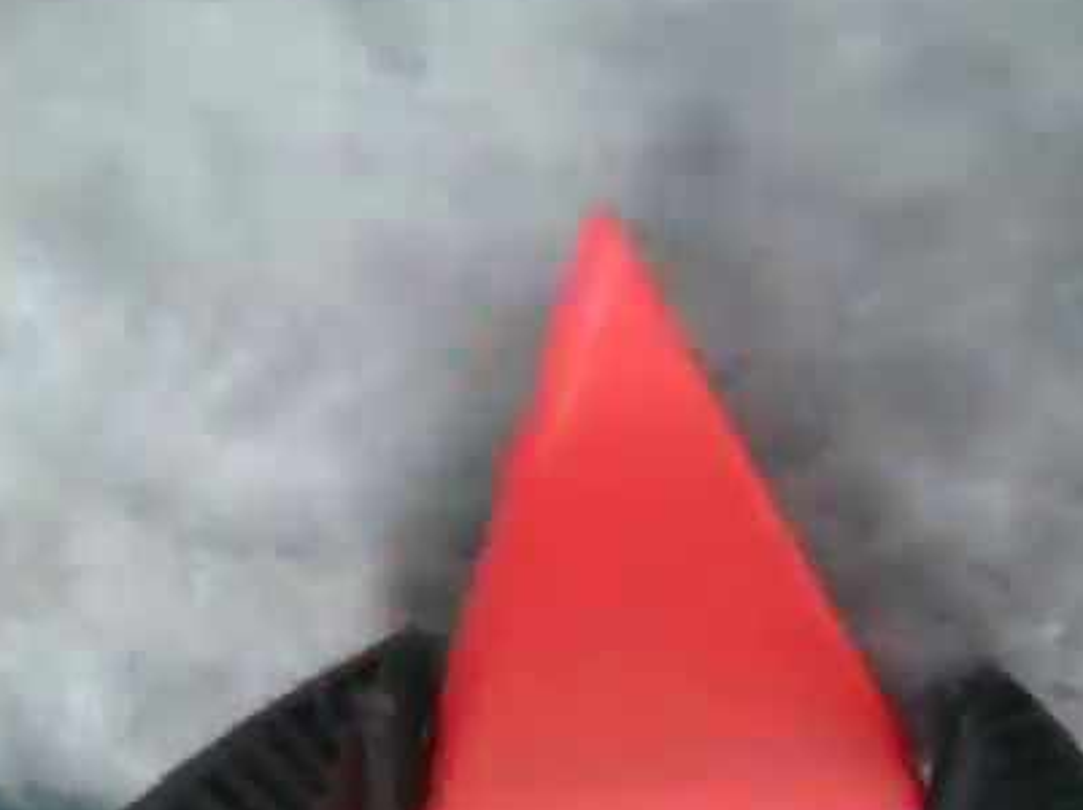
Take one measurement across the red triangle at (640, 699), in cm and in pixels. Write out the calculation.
Actual size ≈ 4.4 cm
Edges: (456, 646), (913, 778)
Size in pixels = √((913 − 456)² + (778 − 646)²) = 476 px
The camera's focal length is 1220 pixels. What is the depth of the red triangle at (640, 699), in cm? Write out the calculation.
Distance = focal length × actual size ÷ size in pixels = 1220 × 4.4 ÷ 476 = 11.3 cm
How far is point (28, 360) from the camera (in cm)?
10.6
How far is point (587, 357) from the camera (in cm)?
9.5
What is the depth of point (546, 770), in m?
0.112
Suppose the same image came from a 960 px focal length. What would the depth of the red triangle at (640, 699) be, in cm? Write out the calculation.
Distance = focal length × actual size ÷ size in pixels = 960 × 4.4 ÷ 476 = 8.9 cm
